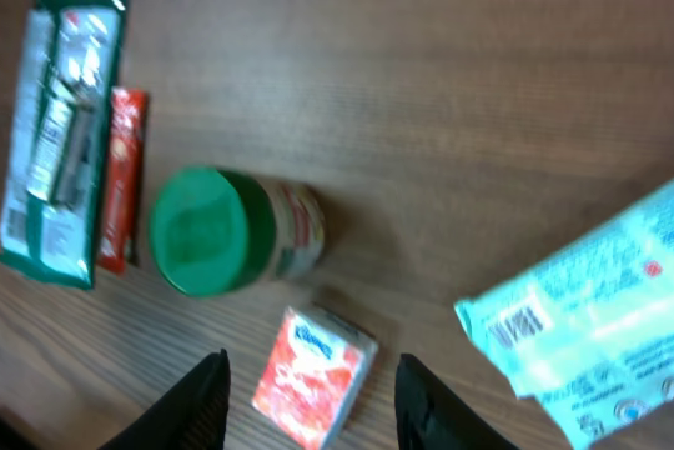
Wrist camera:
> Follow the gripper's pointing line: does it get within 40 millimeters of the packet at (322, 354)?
No
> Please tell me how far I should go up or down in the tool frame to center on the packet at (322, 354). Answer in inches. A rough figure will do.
down 4
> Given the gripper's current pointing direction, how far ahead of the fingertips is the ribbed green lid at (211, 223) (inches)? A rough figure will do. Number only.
4
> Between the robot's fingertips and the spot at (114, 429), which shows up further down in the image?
The spot at (114, 429)
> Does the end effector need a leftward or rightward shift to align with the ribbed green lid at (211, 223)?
left
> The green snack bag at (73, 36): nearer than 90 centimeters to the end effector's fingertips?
Yes
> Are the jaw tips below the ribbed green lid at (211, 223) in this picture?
Yes
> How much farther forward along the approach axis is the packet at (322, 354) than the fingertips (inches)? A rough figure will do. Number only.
4
